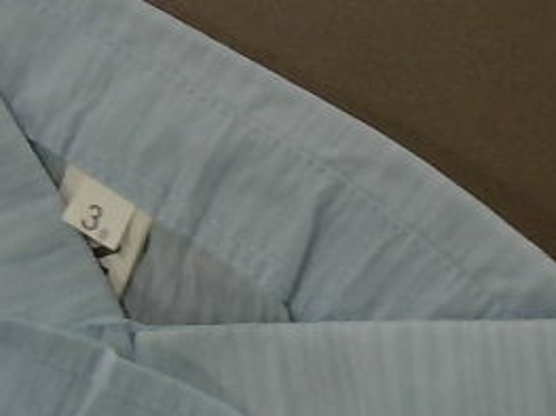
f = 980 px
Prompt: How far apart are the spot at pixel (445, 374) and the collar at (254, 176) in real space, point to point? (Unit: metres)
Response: That's roughly 0.06 metres.

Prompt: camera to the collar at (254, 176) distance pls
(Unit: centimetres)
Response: Depth: 22 centimetres.

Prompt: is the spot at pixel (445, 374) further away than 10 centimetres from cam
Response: yes

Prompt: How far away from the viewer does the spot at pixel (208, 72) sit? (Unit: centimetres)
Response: Its depth is about 23 centimetres.

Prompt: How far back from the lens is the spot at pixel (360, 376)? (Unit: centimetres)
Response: Around 21 centimetres.

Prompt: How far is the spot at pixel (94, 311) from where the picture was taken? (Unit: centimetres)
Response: About 23 centimetres from the camera.

